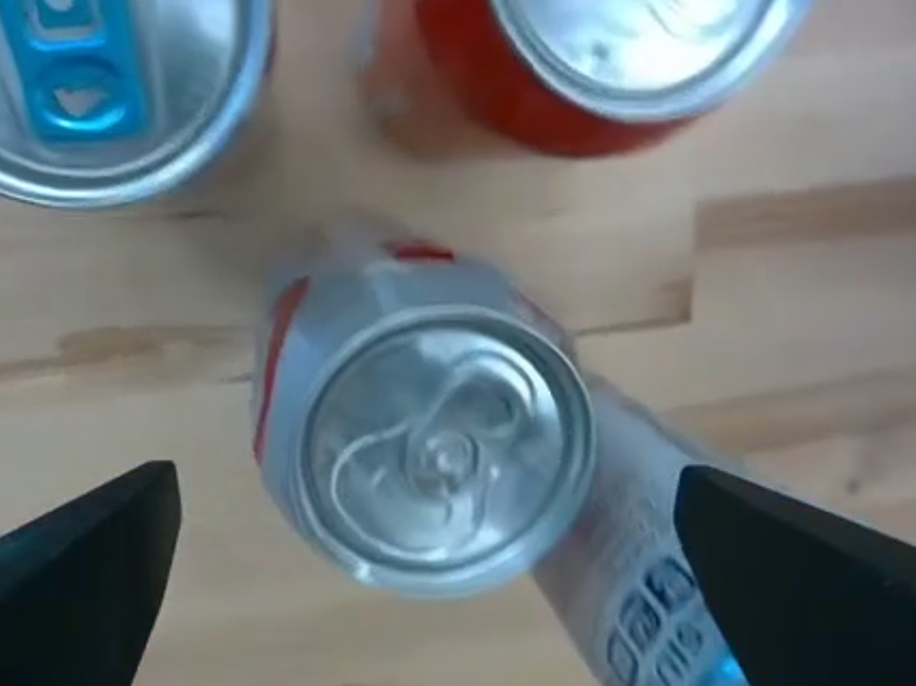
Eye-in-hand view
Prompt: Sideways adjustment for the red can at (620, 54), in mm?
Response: Looks like 27 millimetres to the right.

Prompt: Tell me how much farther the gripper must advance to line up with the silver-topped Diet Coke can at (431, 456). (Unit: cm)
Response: Approximately 1.0 centimetres.

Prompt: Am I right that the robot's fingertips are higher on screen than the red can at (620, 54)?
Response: No.

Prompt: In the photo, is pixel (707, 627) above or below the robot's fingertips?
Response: Pixel (707, 627) appears below the robot's fingertips in the photo.

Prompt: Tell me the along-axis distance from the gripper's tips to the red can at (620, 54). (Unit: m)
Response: Approximately 0.015 metres.

